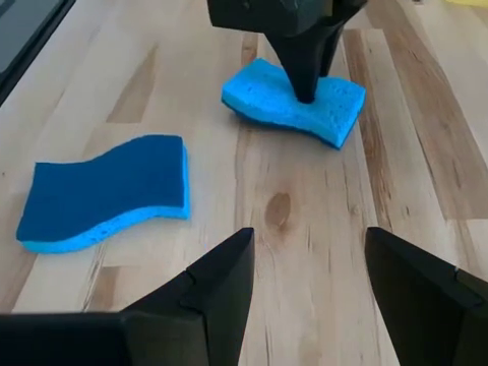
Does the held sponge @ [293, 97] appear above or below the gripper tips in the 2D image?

The held sponge @ [293, 97] appears above the gripper tips in the 2D image.

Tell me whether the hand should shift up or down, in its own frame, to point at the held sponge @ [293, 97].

It's up in the gripper's frame.

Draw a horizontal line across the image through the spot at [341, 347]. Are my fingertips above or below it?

The fingertips appear above the spot at [341, 347] in the image.

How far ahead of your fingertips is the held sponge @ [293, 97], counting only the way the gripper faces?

Around 6.6 inches forward.

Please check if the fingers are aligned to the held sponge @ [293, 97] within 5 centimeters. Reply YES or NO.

YES

